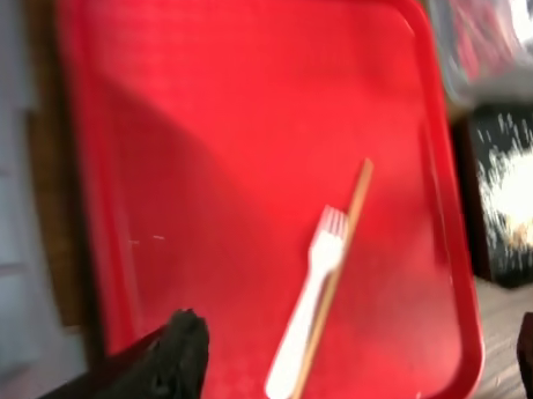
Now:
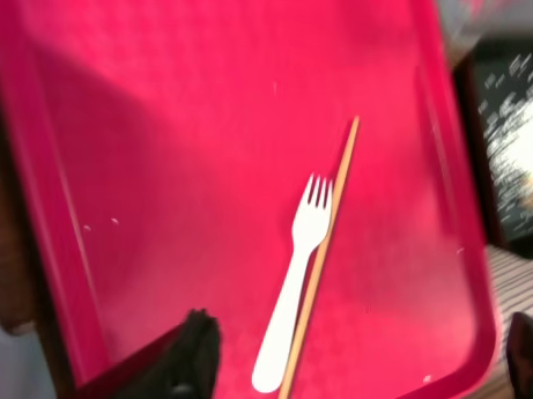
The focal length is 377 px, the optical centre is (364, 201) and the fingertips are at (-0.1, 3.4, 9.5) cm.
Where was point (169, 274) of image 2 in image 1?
[200, 288]
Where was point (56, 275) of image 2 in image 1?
[105, 283]
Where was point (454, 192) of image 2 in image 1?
[449, 228]
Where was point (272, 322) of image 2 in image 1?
[287, 335]
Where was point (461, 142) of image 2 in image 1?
[455, 186]
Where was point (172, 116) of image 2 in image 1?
[213, 147]
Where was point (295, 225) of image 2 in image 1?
[312, 249]
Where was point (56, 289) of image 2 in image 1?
[103, 295]
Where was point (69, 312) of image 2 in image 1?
[114, 317]
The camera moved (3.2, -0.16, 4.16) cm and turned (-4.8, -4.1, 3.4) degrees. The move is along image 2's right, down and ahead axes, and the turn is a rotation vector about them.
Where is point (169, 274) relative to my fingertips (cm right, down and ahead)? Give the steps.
Same point in image 1: (200, 288)
Lens distortion: small
Corrected for the turn = (200, 288) rotated by (4.8, 4.1, -3.4) degrees = (238, 262)
Disparity in x = 238 - 169 = 69 px
Pixels from centre = 238 - 364 = -126 px
Depth = (focal length * move right - pixels from centre * move ahead) / disparity = (377 * 3.2 - (-126) * 4.16) / 69 = (1206.4 - (-524.16)) / 69 = 1730.56 / 69 = 25.1 cm
Right of the camera = (x - centre x) * depth / focal length = (169 - 364) * 25.1 / 377 = -13.0 cm
Down from the camera = (y - centre y) * depth / focal length = (274 - 201) * 25.1 / 377 = 4.9 cm
From the fingertips = (right, down, depth) - fingertips = (-13.0, 4.9, 25.1) - (-0.1, 3.4, 9.5) = (-12.9, 1.5, 15.6) cm
Between the fingers? no
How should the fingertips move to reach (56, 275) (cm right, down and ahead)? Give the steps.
Same point in image 1: (105, 283)
Lens distortion: small
Corrected for the turn = (105, 283) rotated by (4.8, 4.1, -3.4) degrees = (151, 261)
Disparity in x = 151 - 56 = 95 px
Pixels from centre = 151 - 364 = -213 px
Depth = (focal length * move right - pixels from centre * move ahead) / disparity = (377 * 3.2 - (-213) * 4.16) / 95 = (1206.4 - (-886.08)) / 95 = 2092.48 / 95 = 22.0 cm
Right of the camera ~ -18.3 cm
Down from the camera ~ 4.5 cm
From the fingertips = (right, down, depth) - fingertips = (-18.3, 4.5, 22.0) - (-0.1, 3.4, 9.5) = (-18.2, 1.1, 12.5) cm
Between the fingers? no
